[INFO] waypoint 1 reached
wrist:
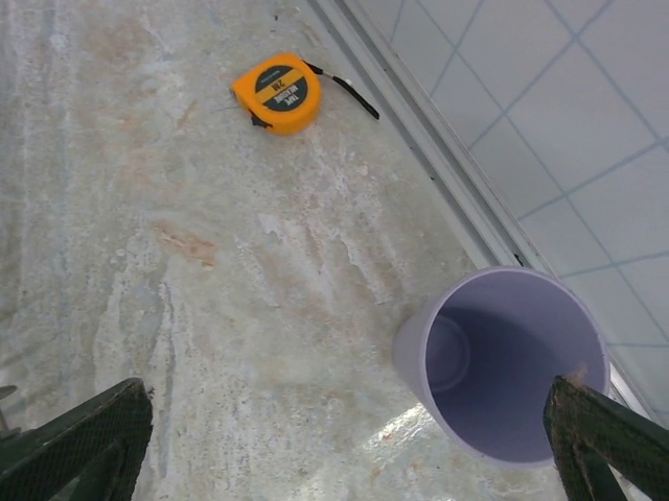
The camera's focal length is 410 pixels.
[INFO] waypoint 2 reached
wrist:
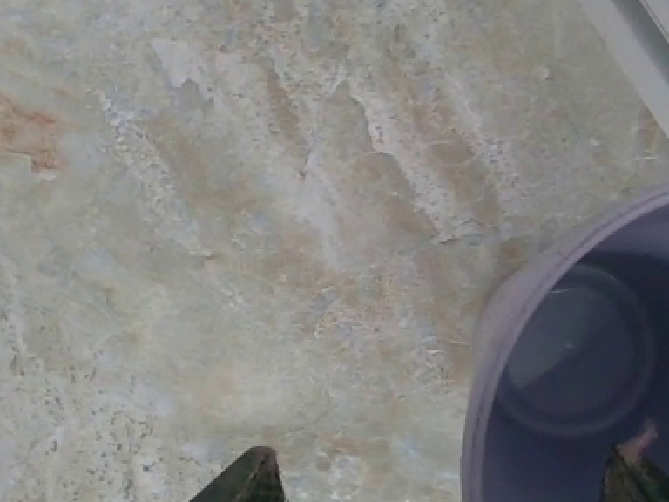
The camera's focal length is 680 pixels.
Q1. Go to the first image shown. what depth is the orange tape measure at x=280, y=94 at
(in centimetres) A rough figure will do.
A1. 32cm

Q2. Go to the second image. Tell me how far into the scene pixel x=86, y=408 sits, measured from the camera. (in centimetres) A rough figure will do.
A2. 23cm

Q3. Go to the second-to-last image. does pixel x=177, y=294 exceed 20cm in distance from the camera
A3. yes

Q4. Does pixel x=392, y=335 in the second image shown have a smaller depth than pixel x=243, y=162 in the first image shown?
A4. yes

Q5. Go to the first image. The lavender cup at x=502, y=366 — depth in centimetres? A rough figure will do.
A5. 26cm

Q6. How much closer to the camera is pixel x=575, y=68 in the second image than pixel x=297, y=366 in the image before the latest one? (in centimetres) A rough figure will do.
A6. 8cm

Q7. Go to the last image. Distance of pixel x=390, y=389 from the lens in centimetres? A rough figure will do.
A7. 22cm

